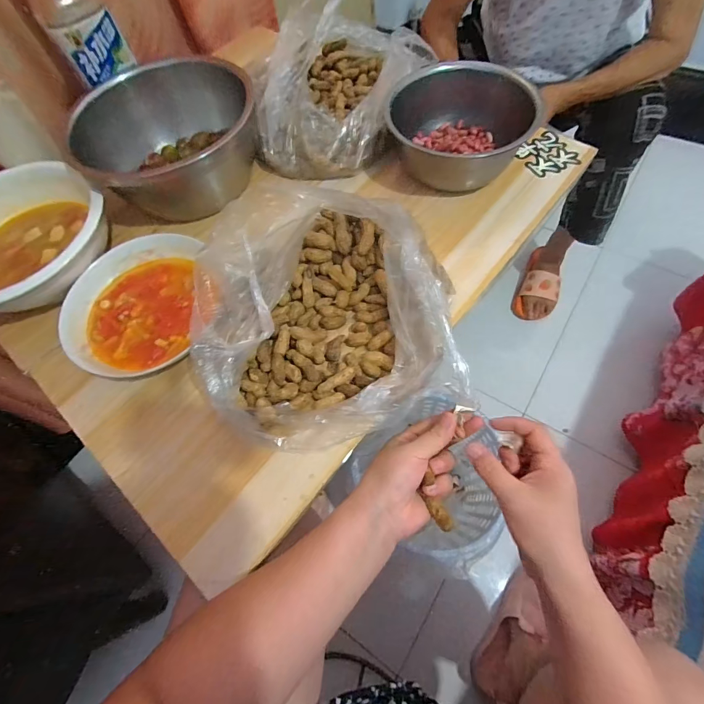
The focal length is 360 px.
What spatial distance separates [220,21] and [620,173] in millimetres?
836

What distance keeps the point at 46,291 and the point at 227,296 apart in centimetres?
22.4

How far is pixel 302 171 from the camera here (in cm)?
50.4

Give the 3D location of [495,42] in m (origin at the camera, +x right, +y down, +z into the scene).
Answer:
(0.297, -0.643, 0.745)

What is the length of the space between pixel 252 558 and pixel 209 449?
109 millimetres

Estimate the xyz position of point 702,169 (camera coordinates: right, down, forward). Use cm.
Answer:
(105.6, -54.9, 108.2)

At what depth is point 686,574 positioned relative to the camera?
0.468m

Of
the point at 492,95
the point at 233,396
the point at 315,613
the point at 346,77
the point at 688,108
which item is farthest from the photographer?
the point at 688,108

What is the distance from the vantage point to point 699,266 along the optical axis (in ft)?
3.068

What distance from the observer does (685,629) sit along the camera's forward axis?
444 millimetres

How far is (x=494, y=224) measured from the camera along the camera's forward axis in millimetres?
445

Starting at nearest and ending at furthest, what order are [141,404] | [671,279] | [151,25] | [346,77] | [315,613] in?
1. [315,613]
2. [141,404]
3. [346,77]
4. [151,25]
5. [671,279]

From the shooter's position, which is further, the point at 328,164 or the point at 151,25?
the point at 151,25

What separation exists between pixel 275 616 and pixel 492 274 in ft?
1.285

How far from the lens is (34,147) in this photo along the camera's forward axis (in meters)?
0.485

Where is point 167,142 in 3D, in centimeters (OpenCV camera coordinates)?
(-27.2, -30.9, 52.9)

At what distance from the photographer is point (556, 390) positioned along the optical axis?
34.66 inches

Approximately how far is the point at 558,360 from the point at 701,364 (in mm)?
260

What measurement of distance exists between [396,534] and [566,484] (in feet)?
0.478

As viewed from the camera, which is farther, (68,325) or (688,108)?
(688,108)

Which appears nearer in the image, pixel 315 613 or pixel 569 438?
pixel 315 613

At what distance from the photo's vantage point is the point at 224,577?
310mm

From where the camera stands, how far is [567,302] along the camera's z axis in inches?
38.86
